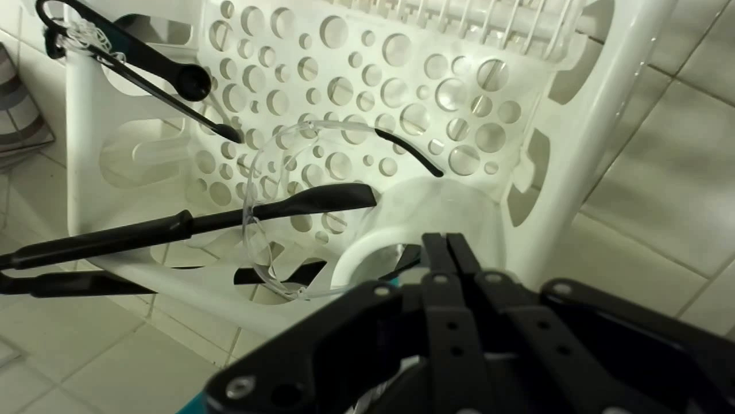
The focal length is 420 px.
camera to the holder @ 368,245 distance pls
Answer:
Roughly 27.7 cm
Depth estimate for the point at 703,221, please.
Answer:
Roughly 31.0 cm
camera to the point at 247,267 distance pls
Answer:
Roughly 36.2 cm
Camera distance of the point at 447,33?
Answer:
Roughly 31.3 cm
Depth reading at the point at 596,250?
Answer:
Roughly 33.7 cm
